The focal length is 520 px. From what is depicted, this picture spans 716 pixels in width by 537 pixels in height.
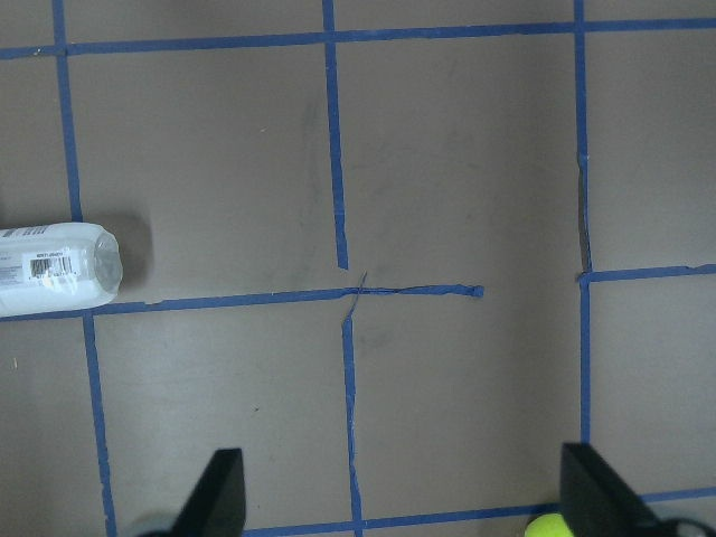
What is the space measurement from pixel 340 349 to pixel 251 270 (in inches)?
4.50

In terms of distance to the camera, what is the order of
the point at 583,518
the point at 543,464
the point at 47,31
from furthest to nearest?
the point at 543,464
the point at 47,31
the point at 583,518

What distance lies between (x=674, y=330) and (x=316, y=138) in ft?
1.31

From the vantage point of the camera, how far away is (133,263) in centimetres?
48.5

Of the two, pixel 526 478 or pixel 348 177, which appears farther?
pixel 526 478

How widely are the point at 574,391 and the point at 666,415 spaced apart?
0.10 m

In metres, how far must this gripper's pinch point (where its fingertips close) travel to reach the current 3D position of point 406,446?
0.37

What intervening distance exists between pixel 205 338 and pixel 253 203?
13.6 cm

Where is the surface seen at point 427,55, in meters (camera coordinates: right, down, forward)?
(0.064, -0.200, 0.483)

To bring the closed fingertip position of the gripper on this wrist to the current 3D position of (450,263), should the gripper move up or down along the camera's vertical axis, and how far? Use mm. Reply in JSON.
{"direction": "up", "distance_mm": 65}

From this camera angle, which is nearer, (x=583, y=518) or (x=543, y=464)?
(x=583, y=518)

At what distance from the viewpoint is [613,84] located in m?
0.49

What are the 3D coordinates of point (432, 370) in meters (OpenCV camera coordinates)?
(0.071, 0.098, 0.508)

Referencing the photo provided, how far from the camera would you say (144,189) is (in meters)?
0.48

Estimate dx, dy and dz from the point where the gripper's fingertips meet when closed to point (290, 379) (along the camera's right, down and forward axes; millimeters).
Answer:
(-79, 48, 341)

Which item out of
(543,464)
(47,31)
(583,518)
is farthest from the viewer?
(543,464)

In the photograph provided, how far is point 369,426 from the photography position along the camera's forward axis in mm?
509

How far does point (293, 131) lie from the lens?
1.582 feet

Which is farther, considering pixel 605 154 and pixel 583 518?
pixel 605 154

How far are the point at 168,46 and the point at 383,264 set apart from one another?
279 millimetres

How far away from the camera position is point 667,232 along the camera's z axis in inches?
20.05

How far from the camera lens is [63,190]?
1.561ft

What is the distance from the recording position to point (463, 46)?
484 mm

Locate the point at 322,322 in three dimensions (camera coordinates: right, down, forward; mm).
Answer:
(-35, 50, 498)

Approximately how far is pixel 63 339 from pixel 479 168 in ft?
1.39

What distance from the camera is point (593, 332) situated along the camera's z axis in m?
0.51

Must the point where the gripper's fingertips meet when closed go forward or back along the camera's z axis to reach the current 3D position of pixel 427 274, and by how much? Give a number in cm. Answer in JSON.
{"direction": "forward", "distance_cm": 34.0}
